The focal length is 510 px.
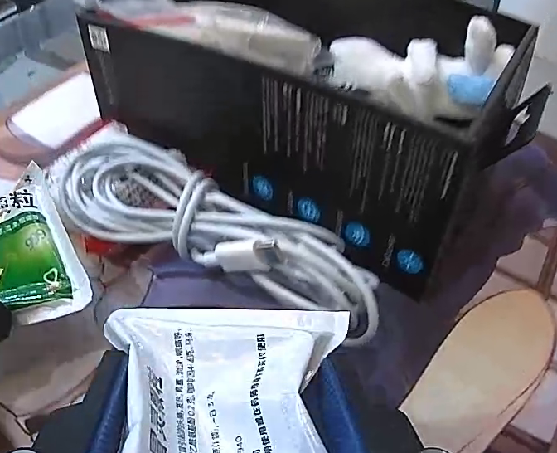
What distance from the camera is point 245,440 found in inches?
4.09

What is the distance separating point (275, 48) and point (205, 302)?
0.362 ft

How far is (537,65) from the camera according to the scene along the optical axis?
33.4cm

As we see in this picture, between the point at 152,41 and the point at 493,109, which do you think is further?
the point at 152,41

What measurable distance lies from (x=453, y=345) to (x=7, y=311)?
0.492 feet

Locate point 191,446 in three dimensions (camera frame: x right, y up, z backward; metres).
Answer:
(-0.018, -0.048, -0.103)

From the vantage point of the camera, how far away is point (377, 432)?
0.295 feet

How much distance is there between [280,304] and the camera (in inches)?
7.21

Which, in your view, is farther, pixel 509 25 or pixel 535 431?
pixel 509 25

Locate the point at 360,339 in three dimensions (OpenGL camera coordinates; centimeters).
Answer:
(2.7, -3.6, -15.9)

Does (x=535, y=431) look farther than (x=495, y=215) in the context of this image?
No

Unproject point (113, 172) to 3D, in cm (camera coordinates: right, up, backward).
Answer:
(-6.4, 2.1, -19.1)

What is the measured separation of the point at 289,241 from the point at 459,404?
0.08m

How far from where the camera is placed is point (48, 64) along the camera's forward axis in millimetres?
329

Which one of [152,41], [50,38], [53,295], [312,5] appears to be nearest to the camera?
[53,295]

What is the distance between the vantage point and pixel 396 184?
0.16m

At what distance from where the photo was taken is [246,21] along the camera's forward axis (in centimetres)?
20.3

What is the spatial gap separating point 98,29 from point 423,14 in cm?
15.3

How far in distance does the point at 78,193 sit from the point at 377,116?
0.11m

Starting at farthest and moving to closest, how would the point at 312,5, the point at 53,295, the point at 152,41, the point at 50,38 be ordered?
the point at 50,38 → the point at 312,5 → the point at 152,41 → the point at 53,295

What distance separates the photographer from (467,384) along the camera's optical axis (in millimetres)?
162

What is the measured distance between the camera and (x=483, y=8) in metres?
0.21
